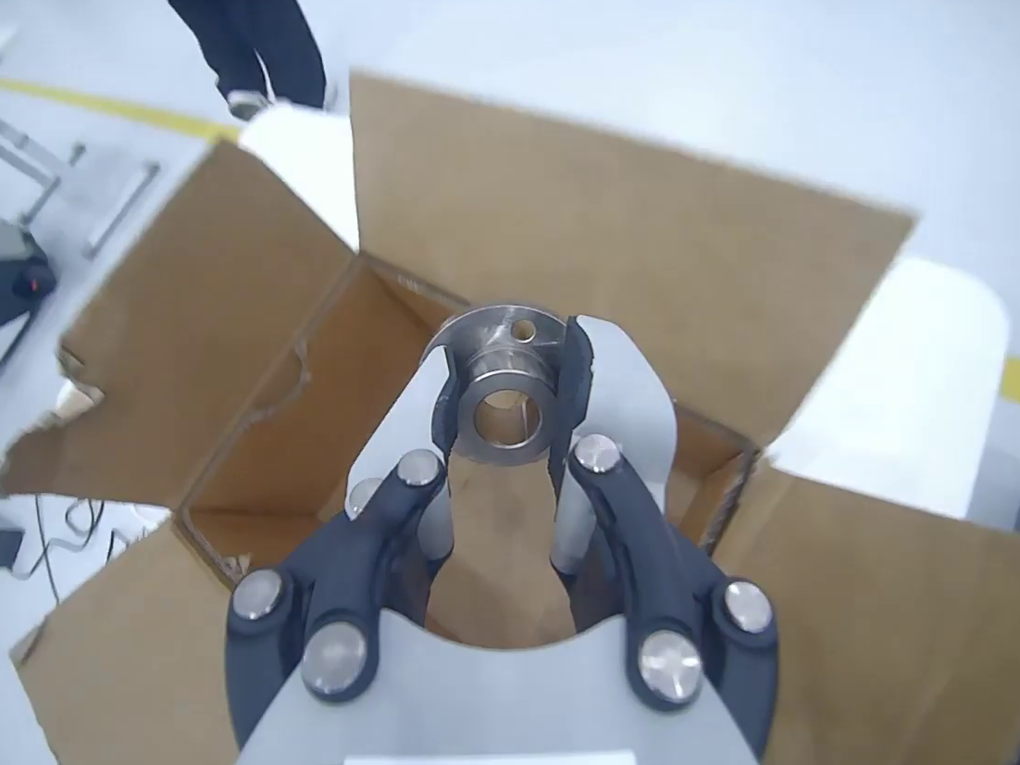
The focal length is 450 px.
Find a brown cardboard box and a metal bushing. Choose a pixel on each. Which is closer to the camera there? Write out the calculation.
Brown cardboard box: at (243, 348), depth ≈ 29.7 cm
Metal bushing: at (506, 352), depth ≈ 13.2 cm
Comparison: 13.2 < 29.7
Closer to the camera: metal bushing
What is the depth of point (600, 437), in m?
0.092
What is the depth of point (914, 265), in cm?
37.1
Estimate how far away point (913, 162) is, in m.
1.030
